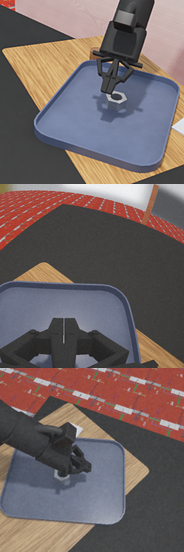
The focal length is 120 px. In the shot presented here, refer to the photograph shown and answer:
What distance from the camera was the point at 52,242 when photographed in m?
0.305

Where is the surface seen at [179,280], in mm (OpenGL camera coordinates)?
(272, -14, -317)

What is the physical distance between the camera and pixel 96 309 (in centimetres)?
19.9

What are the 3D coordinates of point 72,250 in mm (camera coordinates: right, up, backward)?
(-47, 64, -296)

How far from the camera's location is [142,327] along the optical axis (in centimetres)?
19.7

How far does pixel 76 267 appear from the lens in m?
0.260

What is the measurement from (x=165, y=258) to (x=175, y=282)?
105 mm

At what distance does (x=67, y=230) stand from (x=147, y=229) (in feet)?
1.278

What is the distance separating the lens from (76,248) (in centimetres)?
30.3

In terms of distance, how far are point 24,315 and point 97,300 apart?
0.123 m

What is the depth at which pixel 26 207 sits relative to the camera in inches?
83.30

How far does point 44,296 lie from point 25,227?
177.2 centimetres

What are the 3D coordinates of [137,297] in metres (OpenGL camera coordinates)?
(0.095, -0.042, -0.240)

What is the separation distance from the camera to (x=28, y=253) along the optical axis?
0.845 ft

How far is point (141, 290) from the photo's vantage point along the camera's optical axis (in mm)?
255

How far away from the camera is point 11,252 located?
0.249 metres
